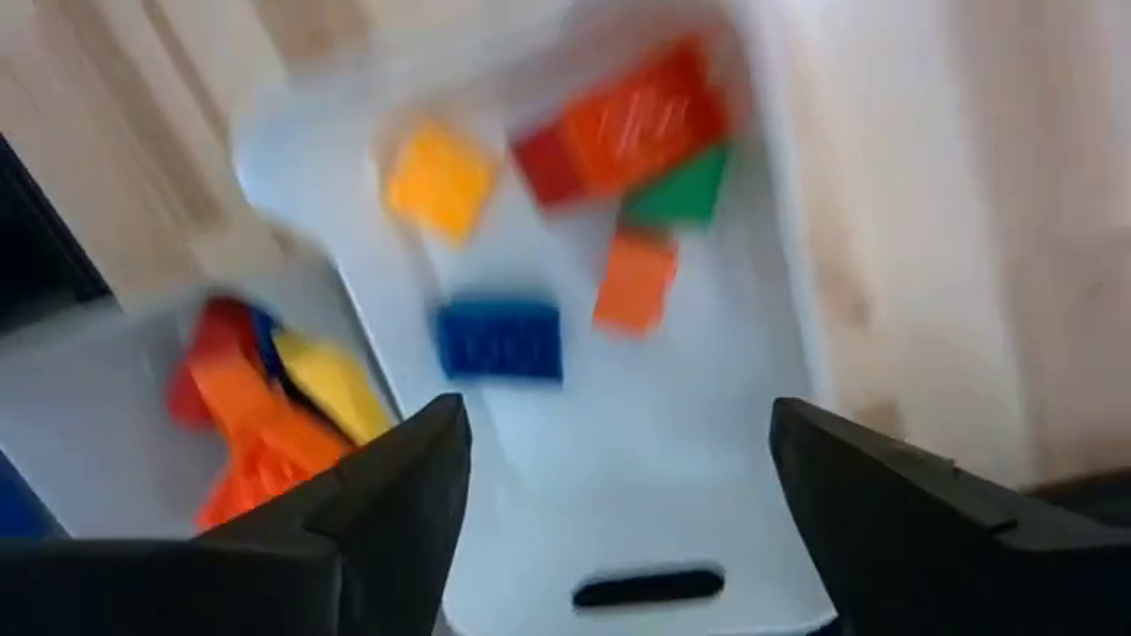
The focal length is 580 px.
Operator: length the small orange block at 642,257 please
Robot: 3.5 cm or so.
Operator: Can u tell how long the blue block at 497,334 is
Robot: I'd say 4.8 cm.
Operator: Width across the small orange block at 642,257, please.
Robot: I'd say 2.2 cm.
